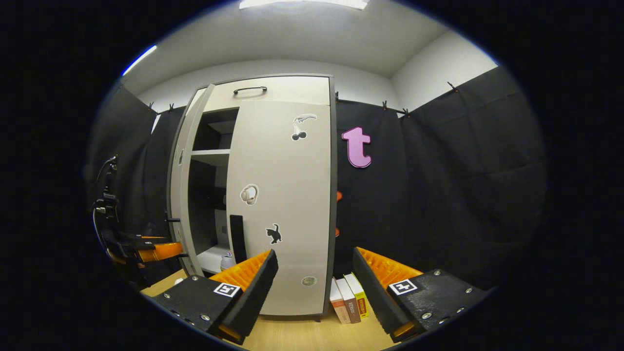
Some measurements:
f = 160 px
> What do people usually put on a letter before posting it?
A postage stamp
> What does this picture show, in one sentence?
It shows a wide, round view of a light-coloured cabinet decorated with stickers in a space lined with black curtains, with gripper jaws in the foreground.
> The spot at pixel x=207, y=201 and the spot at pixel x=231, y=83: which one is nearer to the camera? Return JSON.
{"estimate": "spot at pixel x=231, y=83"}
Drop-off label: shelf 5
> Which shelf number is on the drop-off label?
The drop-off label says shelf 5.
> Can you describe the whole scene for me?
A pale cabinet with a partly open front stands against black curtains, with stickers on its front, including a black cat. A pink letter t hangs on the curtain to the right, and a few books or boxes stand upright below it. Black and orange gripper jaws reach in from the bottom of the view.
